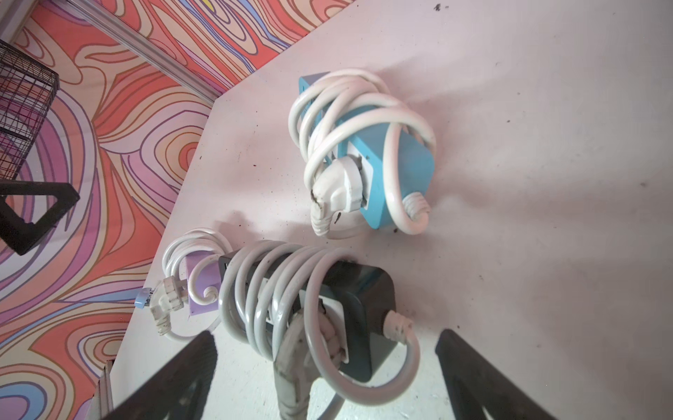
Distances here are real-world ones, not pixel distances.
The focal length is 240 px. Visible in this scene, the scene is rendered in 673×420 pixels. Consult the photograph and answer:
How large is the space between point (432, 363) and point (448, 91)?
0.182 m

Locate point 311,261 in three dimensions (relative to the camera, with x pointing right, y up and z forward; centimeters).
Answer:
(-0.8, -2.7, 13.0)

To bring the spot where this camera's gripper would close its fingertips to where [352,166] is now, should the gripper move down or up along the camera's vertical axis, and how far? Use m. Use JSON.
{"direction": "up", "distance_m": 0.076}

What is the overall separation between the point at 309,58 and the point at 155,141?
51.1 cm

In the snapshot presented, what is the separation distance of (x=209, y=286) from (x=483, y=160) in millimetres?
258

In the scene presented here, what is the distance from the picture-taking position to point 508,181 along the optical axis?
0.140 metres

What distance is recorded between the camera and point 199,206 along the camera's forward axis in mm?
488

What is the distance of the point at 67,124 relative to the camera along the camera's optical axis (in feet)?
1.717

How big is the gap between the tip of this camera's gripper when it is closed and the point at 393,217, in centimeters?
6.5

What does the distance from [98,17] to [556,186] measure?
2.809 feet

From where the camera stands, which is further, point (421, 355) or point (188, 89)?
point (188, 89)

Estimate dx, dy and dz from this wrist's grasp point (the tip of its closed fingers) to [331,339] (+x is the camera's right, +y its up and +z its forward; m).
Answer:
(0.003, -0.012, 0.027)

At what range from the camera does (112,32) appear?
1.820ft

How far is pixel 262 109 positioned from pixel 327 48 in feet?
0.506

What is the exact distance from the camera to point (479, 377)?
0.233 feet

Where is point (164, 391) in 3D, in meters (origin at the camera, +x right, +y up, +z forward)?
(-0.045, -0.048, 0.066)

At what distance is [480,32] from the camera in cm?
18.6

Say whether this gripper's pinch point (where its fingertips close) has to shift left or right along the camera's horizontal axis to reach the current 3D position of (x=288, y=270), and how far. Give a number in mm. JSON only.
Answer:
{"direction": "left", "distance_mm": 21}

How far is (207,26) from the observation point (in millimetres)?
505

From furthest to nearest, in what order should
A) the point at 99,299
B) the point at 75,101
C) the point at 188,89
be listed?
the point at 188,89
the point at 99,299
the point at 75,101

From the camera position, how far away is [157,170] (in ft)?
2.112

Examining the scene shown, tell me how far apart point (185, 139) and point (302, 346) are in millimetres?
741

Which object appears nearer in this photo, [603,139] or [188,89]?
[603,139]

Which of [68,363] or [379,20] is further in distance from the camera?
[68,363]

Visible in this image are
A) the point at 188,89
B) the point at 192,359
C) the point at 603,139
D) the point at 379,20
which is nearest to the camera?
the point at 192,359

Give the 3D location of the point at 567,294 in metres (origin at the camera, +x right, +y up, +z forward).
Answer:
(0.115, -0.037, 0.111)

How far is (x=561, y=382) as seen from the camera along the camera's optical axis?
10.4 centimetres
